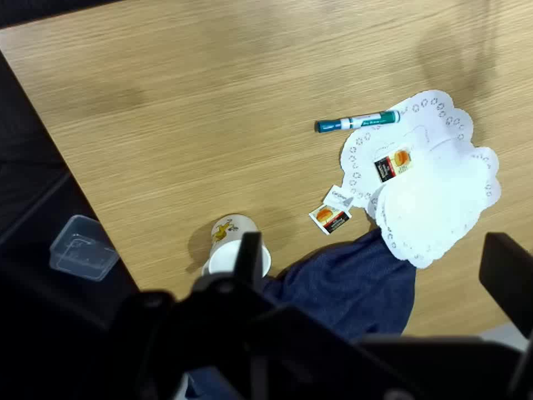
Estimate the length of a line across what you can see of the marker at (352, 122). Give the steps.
Actual size: about 13.6 cm
Edges: (314, 128), (401, 115)
Size in the image = sqrt((401 - 314)^2 + (128 - 115)^2) = 88 px
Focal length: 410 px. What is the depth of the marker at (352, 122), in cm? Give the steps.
Distance = focal length * actual size / size in the image = 410 * 13.6 / 88 = 63.4 cm
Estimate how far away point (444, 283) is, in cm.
89.3
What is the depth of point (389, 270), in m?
0.78
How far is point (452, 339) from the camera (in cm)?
9.8
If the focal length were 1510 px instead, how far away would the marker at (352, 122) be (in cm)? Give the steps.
Distance = focal length * actual size / size in the image = 1510 * 13.6 / 88 = 233.4 cm
